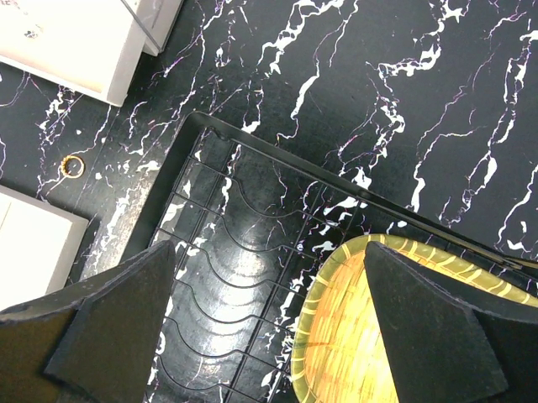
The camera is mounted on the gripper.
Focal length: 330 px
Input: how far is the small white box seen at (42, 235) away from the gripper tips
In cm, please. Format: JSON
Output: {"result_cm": 28.4}
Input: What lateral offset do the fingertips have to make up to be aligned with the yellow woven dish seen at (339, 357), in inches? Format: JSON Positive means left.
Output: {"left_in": -2.4}
